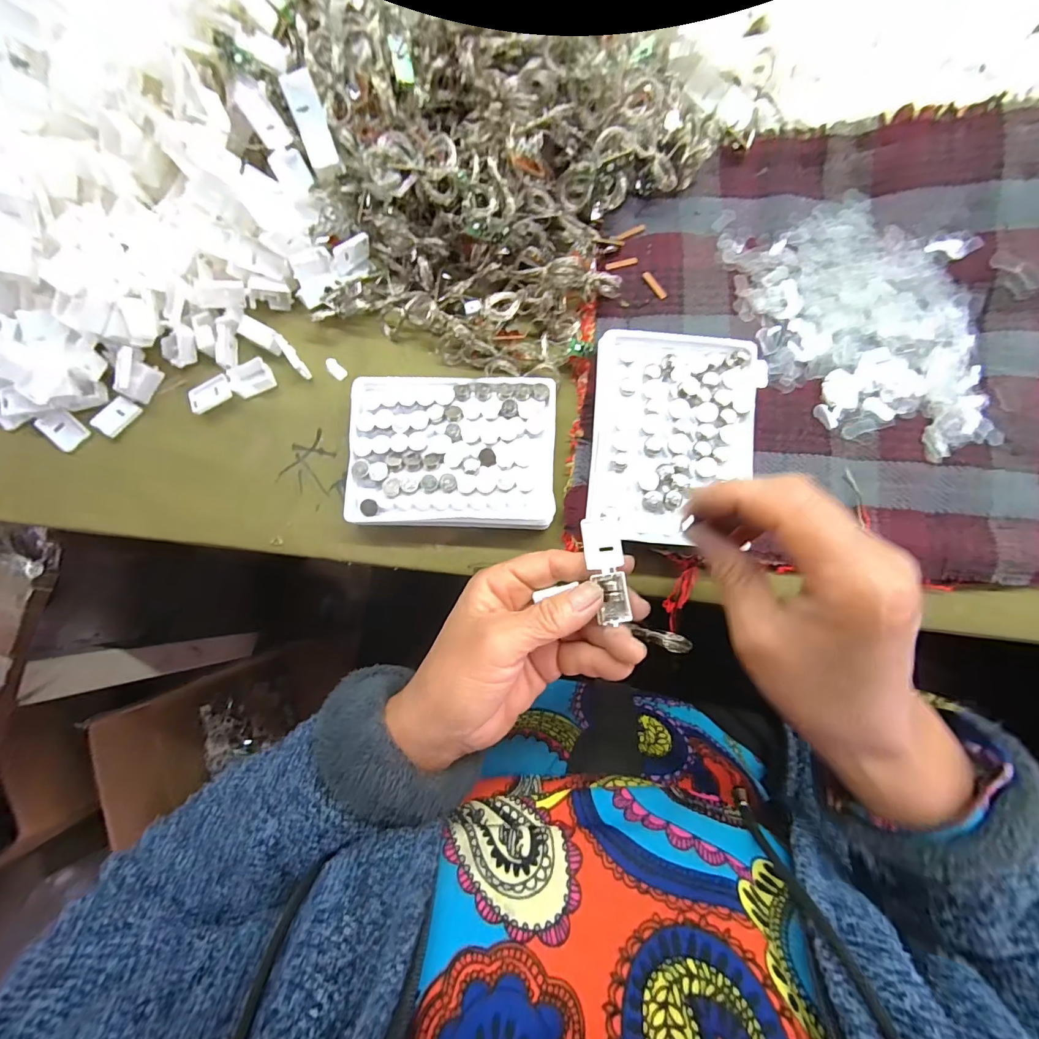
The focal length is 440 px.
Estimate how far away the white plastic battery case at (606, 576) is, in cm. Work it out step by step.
Endpoints: (596, 519), (615, 627)
Physical size ≈ 5.8 cm
Size in pixels = √((615 - 596)² + (627 - 519)²) = 110 px
Depth = focal length × physical size / size in pixels = 440 × 5.8 / 110 = 23.2 cm
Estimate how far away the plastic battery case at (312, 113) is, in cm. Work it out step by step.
Endpoints: (292, 71), (329, 169)
Physical size ≈ 6.7 cm
Size in pixels = √((329 - 292)² + (169 - 71)²) = 105 px
Depth = focal length × physical size / size in pixels = 440 × 6.7 / 105 = 28.1 cm
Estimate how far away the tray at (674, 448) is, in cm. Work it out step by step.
Endpoints: (677, 334), (678, 547)
Physical size ≈ 13.1 cm
Size in pixels = √((678 - 677)² + (547 - 334)²) = 213 px
Depth = focal length × physical size / size in pixels = 440 × 13.1 / 213 = 27.1 cm
